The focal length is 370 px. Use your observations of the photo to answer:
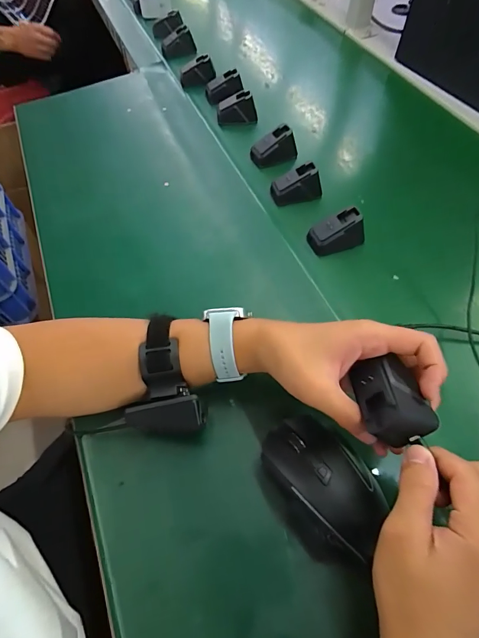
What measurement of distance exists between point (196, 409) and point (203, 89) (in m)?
0.62

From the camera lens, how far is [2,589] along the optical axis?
26.7cm

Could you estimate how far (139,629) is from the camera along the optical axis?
1.976ft

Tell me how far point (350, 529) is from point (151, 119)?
0.67 metres

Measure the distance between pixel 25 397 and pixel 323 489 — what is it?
0.863 ft

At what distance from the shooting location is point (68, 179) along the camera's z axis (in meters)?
0.56

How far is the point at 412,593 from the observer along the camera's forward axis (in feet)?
0.70

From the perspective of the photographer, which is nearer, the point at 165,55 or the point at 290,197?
the point at 290,197

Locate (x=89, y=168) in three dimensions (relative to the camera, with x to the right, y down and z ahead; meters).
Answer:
(-0.235, -0.237, 0.576)

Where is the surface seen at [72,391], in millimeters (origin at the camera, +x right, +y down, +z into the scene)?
(-151, 65, 331)

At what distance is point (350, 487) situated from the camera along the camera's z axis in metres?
0.28

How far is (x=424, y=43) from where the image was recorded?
2.193ft

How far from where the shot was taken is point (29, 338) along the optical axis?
32.8cm

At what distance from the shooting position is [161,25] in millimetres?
797

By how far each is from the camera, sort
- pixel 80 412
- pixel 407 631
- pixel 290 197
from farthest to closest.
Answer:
pixel 290 197 → pixel 80 412 → pixel 407 631

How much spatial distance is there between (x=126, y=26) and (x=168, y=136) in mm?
458

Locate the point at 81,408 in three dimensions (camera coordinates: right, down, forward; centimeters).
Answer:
(-14.8, 8.4, 34.4)

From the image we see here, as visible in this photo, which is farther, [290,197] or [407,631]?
[290,197]

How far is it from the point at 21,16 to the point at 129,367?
140.1 cm

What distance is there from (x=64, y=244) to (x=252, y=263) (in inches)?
9.92

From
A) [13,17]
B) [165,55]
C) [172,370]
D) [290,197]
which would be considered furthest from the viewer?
[13,17]

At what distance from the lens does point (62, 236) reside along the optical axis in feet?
1.62
